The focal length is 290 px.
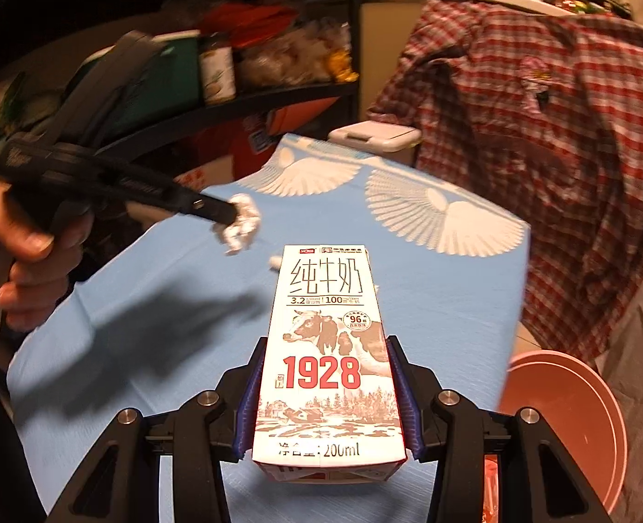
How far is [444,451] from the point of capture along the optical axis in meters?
0.06

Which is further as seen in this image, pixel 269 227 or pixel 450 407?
pixel 269 227

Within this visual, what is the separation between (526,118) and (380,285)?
55.7 cm

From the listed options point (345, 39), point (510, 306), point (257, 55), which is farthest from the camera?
point (345, 39)

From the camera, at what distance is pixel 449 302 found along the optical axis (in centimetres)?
25.2

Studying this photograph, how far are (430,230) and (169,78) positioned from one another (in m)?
0.50

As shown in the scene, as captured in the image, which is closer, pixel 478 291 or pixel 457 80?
pixel 478 291

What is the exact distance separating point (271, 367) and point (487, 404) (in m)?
0.17

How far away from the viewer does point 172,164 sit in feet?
1.67

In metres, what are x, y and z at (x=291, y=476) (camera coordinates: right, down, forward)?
(-0.010, 0.070, 0.073)

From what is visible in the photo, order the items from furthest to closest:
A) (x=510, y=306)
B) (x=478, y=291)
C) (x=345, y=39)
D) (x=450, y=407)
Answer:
(x=345, y=39), (x=478, y=291), (x=510, y=306), (x=450, y=407)

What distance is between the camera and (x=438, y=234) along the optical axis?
35.2 centimetres

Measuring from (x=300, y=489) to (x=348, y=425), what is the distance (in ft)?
0.35

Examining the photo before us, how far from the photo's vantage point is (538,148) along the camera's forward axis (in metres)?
0.44

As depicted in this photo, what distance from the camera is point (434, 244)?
13.17 inches

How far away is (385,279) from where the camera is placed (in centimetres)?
28.6

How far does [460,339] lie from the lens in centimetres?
21.5

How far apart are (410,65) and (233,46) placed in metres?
0.44

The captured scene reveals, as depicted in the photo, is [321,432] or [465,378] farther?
[465,378]

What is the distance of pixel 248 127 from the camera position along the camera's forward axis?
60.9 cm

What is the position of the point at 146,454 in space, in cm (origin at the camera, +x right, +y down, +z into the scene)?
(-5.0, 5.3, 5.4)

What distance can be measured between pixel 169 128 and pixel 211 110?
0.09m

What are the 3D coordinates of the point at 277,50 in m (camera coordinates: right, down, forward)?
(-0.117, -0.547, 0.582)
